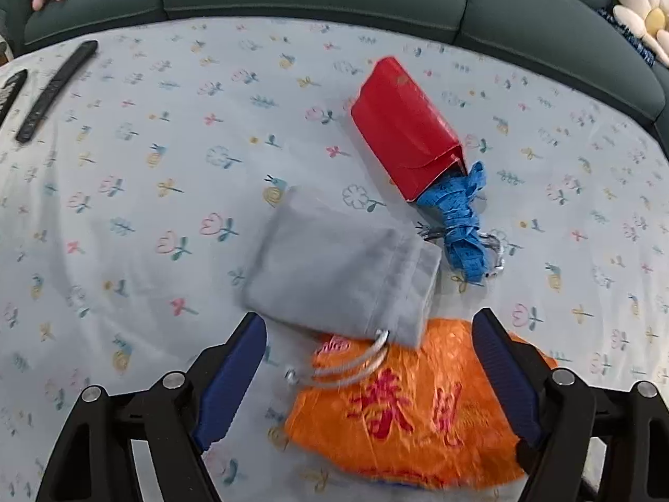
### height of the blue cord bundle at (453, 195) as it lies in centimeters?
around 2.0 cm

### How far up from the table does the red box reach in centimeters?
around 3.9 cm

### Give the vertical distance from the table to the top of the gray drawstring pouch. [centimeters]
around 3.3 cm

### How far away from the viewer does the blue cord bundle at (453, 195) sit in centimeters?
around 18.7 cm

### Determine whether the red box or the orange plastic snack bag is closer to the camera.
the orange plastic snack bag

